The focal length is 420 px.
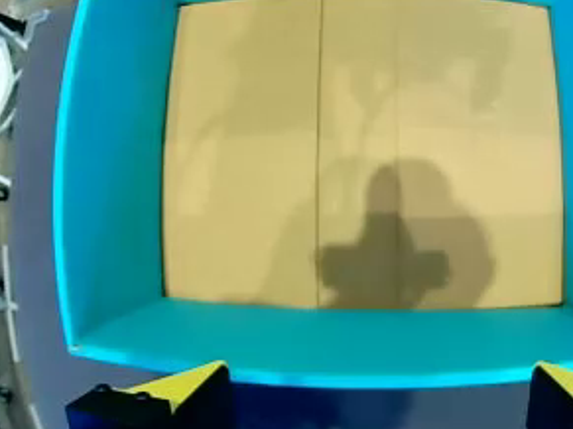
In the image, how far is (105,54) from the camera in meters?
0.277

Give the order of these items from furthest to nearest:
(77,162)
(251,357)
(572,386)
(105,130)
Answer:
(105,130), (77,162), (251,357), (572,386)

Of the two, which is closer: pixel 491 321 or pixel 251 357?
pixel 251 357

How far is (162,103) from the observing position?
0.369m

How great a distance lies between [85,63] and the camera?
25.7cm

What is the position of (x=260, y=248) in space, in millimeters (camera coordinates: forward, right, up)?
(354, -22, -29)

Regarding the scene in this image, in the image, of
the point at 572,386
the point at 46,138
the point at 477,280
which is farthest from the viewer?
the point at 46,138

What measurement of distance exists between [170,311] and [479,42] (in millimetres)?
346

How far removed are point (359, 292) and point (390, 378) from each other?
0.137 m

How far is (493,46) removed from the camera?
30.7 cm

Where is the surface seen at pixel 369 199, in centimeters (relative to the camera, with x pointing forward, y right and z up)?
(33.3, 6.7, 1.2)

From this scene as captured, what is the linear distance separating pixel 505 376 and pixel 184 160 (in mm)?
307

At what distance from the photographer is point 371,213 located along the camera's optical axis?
0.333m

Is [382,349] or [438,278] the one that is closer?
[382,349]

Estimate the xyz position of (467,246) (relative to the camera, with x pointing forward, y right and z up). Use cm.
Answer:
(31.5, 14.6, -2.7)

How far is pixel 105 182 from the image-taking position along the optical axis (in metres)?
0.292

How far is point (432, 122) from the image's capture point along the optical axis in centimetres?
32.1

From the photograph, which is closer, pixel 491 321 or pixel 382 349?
pixel 382 349

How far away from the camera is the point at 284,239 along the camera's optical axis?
34.9 centimetres

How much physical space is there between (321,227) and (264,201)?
0.174ft

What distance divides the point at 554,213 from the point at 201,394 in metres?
0.324

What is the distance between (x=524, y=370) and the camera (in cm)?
18.3

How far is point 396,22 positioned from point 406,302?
0.788 feet
